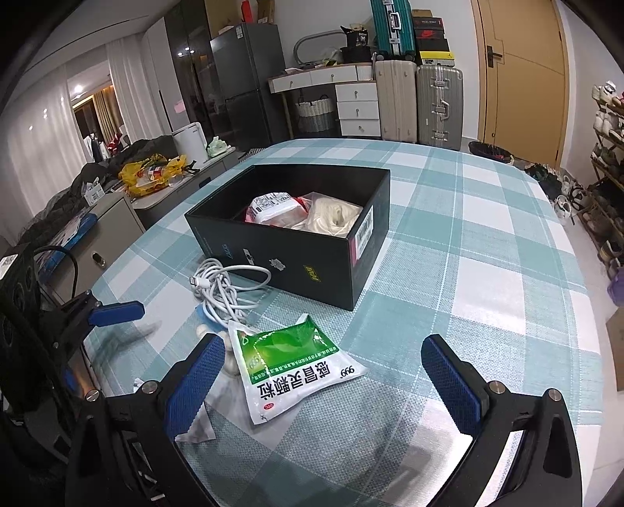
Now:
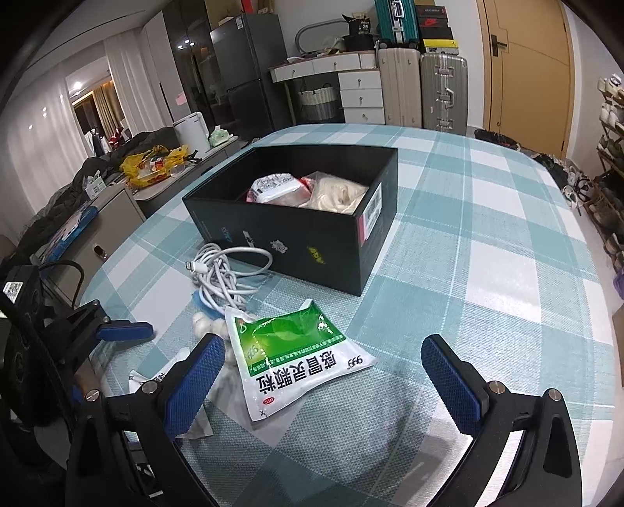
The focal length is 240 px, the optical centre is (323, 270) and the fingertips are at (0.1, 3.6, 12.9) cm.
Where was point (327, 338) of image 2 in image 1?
[322, 350]
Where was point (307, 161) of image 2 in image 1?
[303, 180]
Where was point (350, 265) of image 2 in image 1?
[342, 283]
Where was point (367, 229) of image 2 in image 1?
[359, 250]
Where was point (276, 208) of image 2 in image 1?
[275, 230]
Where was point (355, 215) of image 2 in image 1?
[347, 238]
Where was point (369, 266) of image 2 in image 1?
[361, 283]
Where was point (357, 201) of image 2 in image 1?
[351, 223]
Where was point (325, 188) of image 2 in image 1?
[320, 210]
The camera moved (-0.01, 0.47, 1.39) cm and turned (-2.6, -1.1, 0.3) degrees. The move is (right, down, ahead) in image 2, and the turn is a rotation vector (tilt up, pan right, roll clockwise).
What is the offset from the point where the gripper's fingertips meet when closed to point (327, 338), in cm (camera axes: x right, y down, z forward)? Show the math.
Same point in image 1: (322, 350)
Lens distortion: small
Corrected for the turn = (322, 350) rotated by (2.6, 1.1, -0.3) degrees = (327, 338)
Shift in x = 327 - 327 = 0 px, too small to triangulate
Depth ≈ 14.4 cm
Right of the camera = (x - centre x) · depth / focal length = (327 - 323) · 14.4 / 240 = 0.2 cm
Down from the camera = (y - centre y) · depth / focal length = (338 - 270) · 14.4 / 240 = 4.1 cm
From the fingertips = (right, down, depth) - fingertips = (0.2, 4.1, 14.4) - (0.1, 3.6, 12.9) = (0.1, 0.5, 1.5) cm
Between the fingers? maybe
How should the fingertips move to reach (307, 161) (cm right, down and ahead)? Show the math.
Same point in image 1: (303, 180)
Lens distortion: small
Corrected for the turn = (303, 180) rotated by (2.6, 1.1, -0.3) degrees = (307, 168)
Shift in y = 168 - 161 = 7 px, too small to triangulate
Depth ≈ 24.3 cm
Right of the camera ≈ -1.8 cm
Down from the camera ≈ -11.9 cm
From the fingertips = (right, down, depth) - fingertips = (-1.8, -11.9, 24.3) - (0.1, 3.6, 12.9) = (-1.9, -15.5, 11.4) cm
Between the fingers? no
